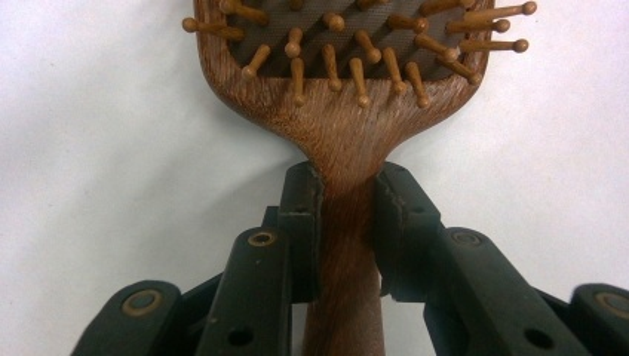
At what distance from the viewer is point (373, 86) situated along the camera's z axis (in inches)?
3.13

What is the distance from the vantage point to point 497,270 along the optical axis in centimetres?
6.0

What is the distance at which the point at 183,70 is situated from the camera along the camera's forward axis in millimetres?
101

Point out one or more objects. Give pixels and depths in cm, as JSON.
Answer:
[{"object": "hairbrush", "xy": [349, 111], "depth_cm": 8.0}]

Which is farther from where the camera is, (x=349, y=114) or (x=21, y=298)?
(x=21, y=298)

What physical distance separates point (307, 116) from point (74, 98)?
77 millimetres

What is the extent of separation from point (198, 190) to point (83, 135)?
0.130 feet

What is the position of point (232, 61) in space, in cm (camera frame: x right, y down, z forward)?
(-2.0, -2.8, 7.7)

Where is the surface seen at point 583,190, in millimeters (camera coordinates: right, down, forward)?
(95, 4, 113)

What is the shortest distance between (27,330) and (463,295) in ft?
0.453

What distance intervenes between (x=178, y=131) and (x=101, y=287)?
0.060 meters

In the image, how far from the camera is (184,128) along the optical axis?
103 mm

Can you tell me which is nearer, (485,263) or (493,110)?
(485,263)

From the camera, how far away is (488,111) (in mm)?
107

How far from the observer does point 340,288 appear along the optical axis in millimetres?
85

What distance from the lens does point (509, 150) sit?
11.0cm

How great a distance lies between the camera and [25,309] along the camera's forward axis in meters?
0.108
